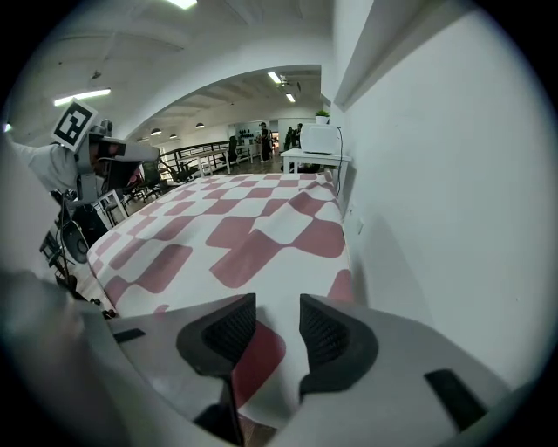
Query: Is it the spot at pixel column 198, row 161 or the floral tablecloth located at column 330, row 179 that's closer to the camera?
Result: I can't tell, because I don't see any floral tablecloth.
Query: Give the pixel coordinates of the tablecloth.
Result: column 227, row 218
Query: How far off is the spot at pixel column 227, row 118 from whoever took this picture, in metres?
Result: 4.03 m.
